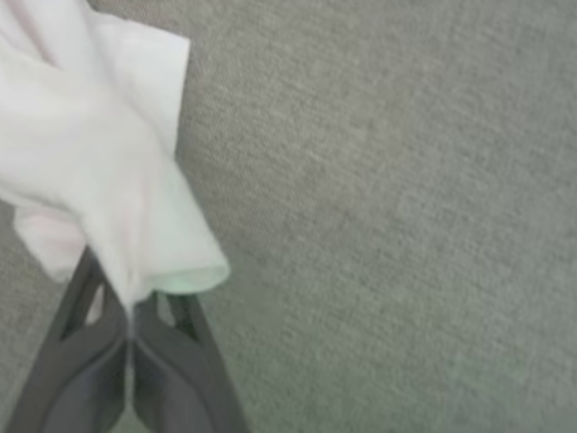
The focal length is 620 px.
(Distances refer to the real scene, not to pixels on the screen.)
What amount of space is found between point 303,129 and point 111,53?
0.192ft

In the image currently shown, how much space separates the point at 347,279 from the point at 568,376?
5.6 cm

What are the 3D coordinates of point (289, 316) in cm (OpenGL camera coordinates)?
(0.0, -2.4, -16.5)

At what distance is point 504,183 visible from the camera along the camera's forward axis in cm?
18.9

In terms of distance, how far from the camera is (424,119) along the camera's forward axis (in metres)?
0.188

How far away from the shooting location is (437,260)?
17.8 centimetres

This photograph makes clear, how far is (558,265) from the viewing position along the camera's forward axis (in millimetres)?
186

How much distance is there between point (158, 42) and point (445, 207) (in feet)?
0.286

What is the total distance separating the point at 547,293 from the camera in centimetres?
18.3

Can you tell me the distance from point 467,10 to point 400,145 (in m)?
0.053

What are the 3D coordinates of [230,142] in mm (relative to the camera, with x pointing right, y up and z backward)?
(-15, 20, -171)

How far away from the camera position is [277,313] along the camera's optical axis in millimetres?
164

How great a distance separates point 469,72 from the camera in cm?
19.7

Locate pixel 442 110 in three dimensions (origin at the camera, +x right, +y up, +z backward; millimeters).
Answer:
(42, 30, -191)

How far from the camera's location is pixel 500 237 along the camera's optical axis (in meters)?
0.184

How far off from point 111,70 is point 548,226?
0.122 metres

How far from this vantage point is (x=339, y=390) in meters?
0.163
